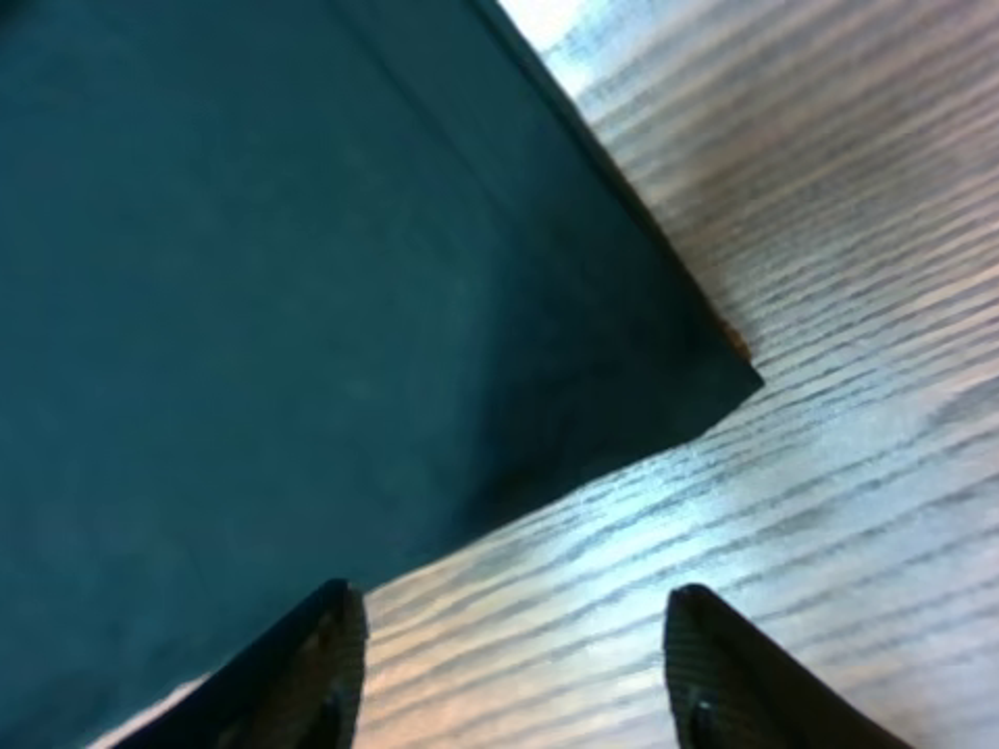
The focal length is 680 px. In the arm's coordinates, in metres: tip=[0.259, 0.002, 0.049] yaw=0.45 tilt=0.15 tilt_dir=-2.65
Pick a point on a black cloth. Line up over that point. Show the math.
Black cloth: pixel (279, 311)
Where the gripper would land: (551, 428)
Error right in the picture ~ -0.059 m
Error up in the picture ~ 0.023 m
Picture right, in the arm's axes = (cos(yaw), sin(yaw)) = (cos(0.45), sin(0.45)) = (0.900, 0.435)
Picture up, in the arm's axes = (-sin(yaw), cos(yaw)) = (-0.435, 0.900)
Move = error right * picture right + error up * picture up = -0.059 * (0.900, 0.435) + 0.023 * (-0.435, 0.900) = (-0.063, -0.005) m
Target = tip + move = (0.259, 0.002) + (-0.063, -0.005) = (0.196, -0.003) m
Distance to move = sqrt((-0.063)**2 + (-0.005)**2) = 0.063 m
Lined up before the move (within 0.02 m)? 0.063 >= 0.02, so no
